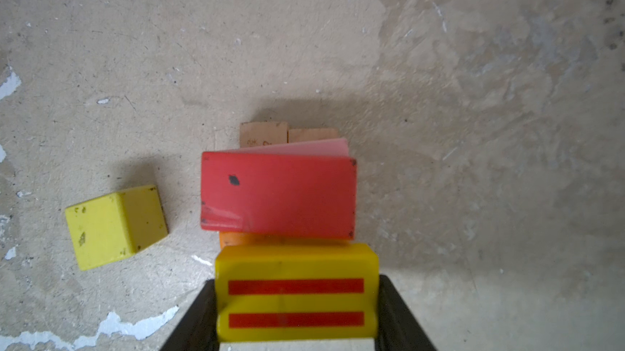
Gripper should avoid the red block at [278, 194]. Up or down in the image?
Answer: down
is the striped yellow brick at [296, 292] down or up from the yellow-green cube at [115, 227] in the frame
Answer: down
Which is it in the photo: is the striped yellow brick at [296, 292] to the left or to the right of the yellow-green cube at [115, 227]?
Answer: right
Would the fingertips undershoot the level of the red block at [278, 194] were the gripper moved 40 mm forward along its axis? True or false?
Answer: false
Does a forward translation of 40 mm carry the gripper's fingertips past the point level with the yellow-green cube at [115, 227]? True or false?
Answer: true
